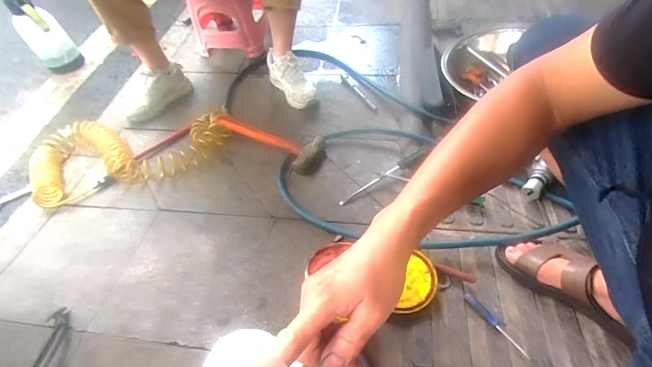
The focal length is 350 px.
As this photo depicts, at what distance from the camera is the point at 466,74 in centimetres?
103.9

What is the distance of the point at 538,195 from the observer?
2.432 ft

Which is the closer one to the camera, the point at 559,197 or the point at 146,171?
the point at 559,197

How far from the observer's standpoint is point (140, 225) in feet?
2.738

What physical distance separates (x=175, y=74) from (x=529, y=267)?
1081 millimetres

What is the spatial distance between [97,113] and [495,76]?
1.287 meters

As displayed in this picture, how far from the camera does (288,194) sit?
84.9cm

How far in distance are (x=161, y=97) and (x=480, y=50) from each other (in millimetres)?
991

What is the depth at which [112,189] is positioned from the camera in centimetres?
91.7

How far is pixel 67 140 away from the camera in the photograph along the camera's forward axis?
1.053 metres

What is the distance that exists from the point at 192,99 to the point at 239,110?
0.194 meters

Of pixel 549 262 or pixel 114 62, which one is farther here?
pixel 114 62

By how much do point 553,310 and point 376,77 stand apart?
2.625 feet

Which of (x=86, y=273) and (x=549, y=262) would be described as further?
(x=86, y=273)

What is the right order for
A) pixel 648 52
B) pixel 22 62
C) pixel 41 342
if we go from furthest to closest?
pixel 22 62, pixel 41 342, pixel 648 52

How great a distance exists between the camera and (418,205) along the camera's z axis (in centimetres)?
31.1

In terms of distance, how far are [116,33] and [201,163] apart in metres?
0.429

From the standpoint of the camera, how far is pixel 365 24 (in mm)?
1329

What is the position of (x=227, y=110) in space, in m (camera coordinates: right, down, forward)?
(-0.304, -0.227, 1.072)

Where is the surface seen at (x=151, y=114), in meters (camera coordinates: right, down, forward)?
(-0.551, -0.216, 1.097)

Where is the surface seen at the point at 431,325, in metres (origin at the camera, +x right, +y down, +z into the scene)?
(0.181, 0.243, 0.593)

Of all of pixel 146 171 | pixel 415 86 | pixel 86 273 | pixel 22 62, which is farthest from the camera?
pixel 22 62

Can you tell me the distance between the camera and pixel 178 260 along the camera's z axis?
76.2 centimetres
